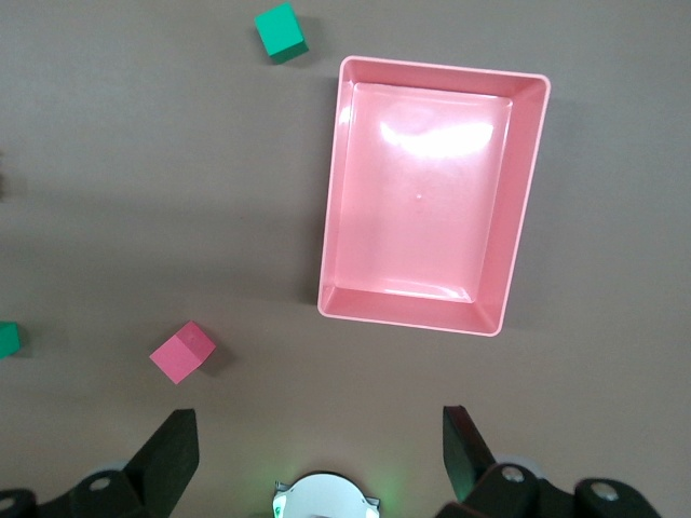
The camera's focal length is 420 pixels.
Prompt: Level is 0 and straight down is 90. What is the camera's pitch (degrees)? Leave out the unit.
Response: 76

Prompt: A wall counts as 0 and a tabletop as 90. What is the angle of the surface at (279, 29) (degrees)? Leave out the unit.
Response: 89

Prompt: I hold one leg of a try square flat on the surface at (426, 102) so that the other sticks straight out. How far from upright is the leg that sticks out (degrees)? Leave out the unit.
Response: 1

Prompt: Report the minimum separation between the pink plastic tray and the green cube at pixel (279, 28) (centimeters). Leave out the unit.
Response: 6.1

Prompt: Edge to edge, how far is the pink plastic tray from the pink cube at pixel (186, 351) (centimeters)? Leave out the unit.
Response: 20.9

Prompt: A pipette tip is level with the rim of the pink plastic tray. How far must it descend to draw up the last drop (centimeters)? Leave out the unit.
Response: 9.0

